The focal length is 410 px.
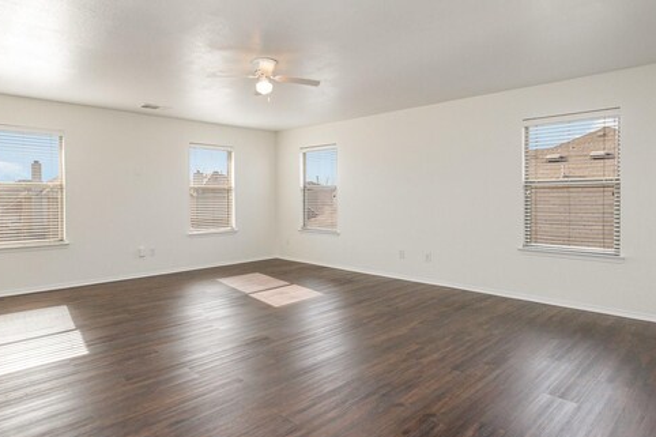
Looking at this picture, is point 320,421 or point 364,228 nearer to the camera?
point 320,421

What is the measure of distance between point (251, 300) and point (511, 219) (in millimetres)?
3288

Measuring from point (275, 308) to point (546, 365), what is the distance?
2.55 metres

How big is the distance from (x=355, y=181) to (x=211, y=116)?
2534 millimetres

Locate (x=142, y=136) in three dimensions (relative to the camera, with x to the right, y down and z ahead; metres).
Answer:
(-2.84, -1.25, 5.99)

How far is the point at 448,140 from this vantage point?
571cm

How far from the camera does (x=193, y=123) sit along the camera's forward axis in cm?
663

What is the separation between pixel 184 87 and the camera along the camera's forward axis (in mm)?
4522

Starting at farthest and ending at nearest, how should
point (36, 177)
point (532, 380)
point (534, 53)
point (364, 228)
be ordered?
point (364, 228) → point (36, 177) → point (534, 53) → point (532, 380)

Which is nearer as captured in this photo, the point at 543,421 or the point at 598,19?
the point at 543,421

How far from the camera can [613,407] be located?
267 cm

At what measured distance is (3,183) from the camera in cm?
471

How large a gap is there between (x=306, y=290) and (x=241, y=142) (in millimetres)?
3311

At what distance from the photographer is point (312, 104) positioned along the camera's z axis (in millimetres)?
5504

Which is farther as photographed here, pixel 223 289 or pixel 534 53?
pixel 223 289

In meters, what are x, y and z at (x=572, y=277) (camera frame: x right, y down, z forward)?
(2.66, 0.63, 4.86)

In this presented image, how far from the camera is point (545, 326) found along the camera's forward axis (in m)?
4.19

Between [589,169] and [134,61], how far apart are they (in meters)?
4.83

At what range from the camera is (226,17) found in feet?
8.99

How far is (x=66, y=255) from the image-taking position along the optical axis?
5269mm

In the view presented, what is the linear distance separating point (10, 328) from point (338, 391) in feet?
10.4

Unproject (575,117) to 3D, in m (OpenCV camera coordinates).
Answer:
(2.67, -1.11, 4.76)

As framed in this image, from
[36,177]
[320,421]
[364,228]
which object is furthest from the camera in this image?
[364,228]
